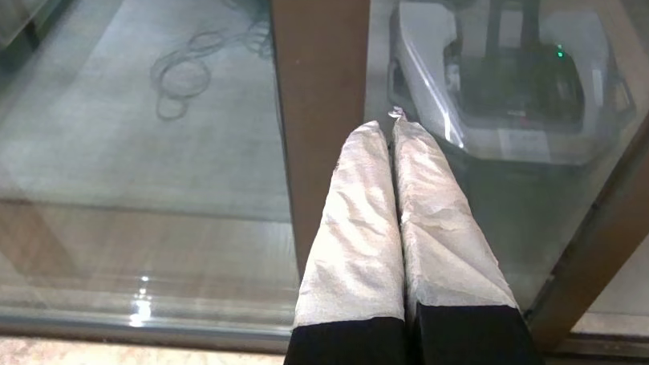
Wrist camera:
**Question:** Based on this photo, what's the distance between the surface at (555, 14) and the surface at (639, 342)?
**Answer:** Around 889 millimetres.

**Question:** How far away does the surface at (237, 11) sit from the point where this was shot?
**Answer:** Maybe 535 millimetres.

**Question:** Is the surface at (491, 65) more than 400 millimetres from where the picture was taken? Yes or no?
**Answer:** yes

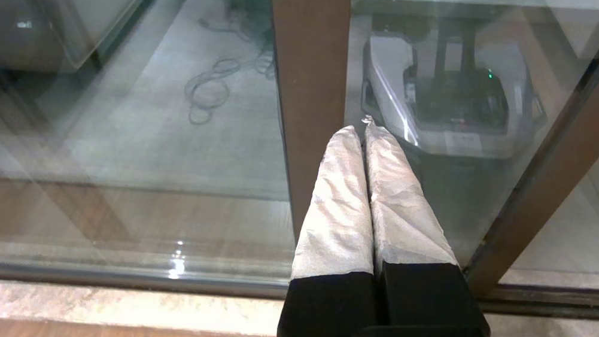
**Question:** Based on this photo, what's the distance between the surface at (27, 240) and the surface at (192, 15)?
**Answer:** Around 980 millimetres.

**Question:** How far away does the surface at (40, 21) sit from the point where this was shot?
**Answer:** Maybe 540 millimetres.

**Question:** Is the surface at (167, 236) more than 3000 millimetres from where the picture was taken? Yes or no?
**Answer:** no

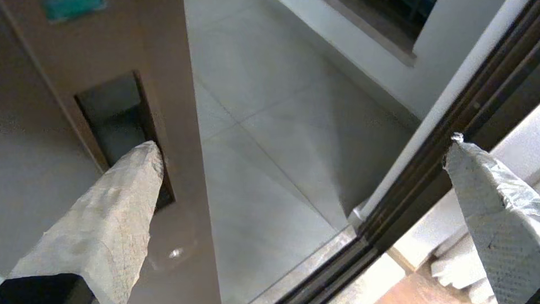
**Question:** Based on this photo, what's the distance between the surface at (329, 293) and the surface at (276, 213)?
**Answer:** Around 328 millimetres.

**Question:** How far away does the surface at (329, 293) sit from the point where this was shot?
**Answer:** Maybe 1062 millimetres.

**Question:** Is the surface at (292, 281) more than 2300 millimetres from where the picture was taken? Yes or no?
**Answer:** no

